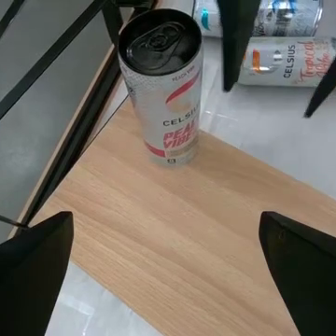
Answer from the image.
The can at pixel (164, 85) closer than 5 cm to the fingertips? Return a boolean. False
